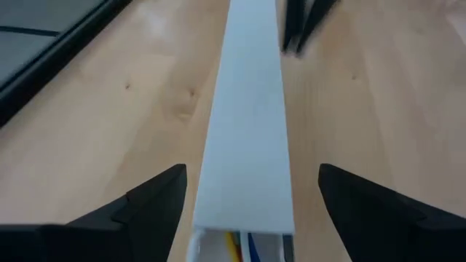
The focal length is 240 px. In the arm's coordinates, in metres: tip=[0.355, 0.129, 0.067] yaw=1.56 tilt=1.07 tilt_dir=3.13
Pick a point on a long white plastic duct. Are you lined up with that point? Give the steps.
Long white plastic duct: at (247, 138)
Going straight down, the gripper lands at: (255, 185)
Gap right in the image ≈ -0.003 m
Gap up in the image ≈ 0.027 m
Image right, in the arm's axes = (cos(yaw), sin(yaw)) = (cos(1.56), sin(1.56)) = (0.011, 1.000)
Image up, in the arm's axes = (-sin(yaw), cos(yaw)) = (-1.000, 0.011)
Move = gap right × image right + gap up × image up = -0.003 × (0.011, 1.000) + 0.027 × (-1.000, 0.011) = (-0.027, -0.003) m
New position = tip + move = (0.355, 0.129) + (-0.027, -0.003) = (0.328, 0.126) m
Length of the move = √((-0.027)² + (-0.003)²) = 0.027 m
Lined up (within 0.02 m)? 0.027 ≥ 0.02, so no
